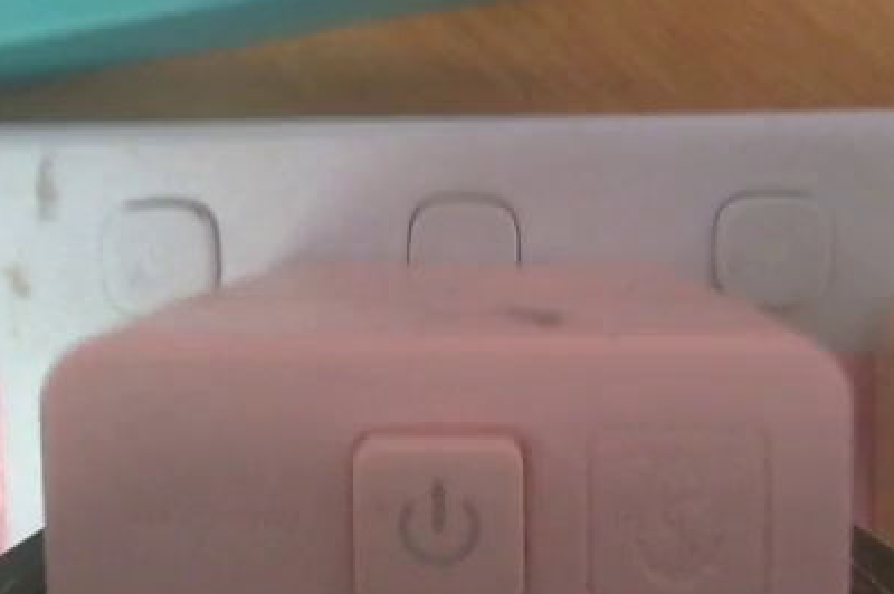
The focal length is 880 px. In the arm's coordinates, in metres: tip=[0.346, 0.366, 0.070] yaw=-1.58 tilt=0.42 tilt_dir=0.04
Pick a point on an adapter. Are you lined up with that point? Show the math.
Adapter: pixel (394, 521)
Spot straight below the gripper: (459, 548)
Offset right in the image ≈ -0.004 m
Offset up in the image ≈ 0.015 m
Image right, in the arm's axes = (cos(yaw), sin(yaw)) = (cos(-1.58), sin(-1.58)) = (-0.009, -1.000)
Image up, in the arm's axes = (-sin(yaw), cos(yaw)) = (1.000, -0.009)
Move = offset right × image right + offset up × image up = -0.004 × (-0.009, -1.000) + 0.015 × (1.000, -0.009) = (0.015, 0.004) m
Target = tip + move = (0.346, 0.366) + (0.015, 0.004) = (0.361, 0.370) m
Distance to move = √(0.015² + 0.004²) = 0.016 m
Lined up (within 0.02 m)? 0.016 < 0.02, so yes
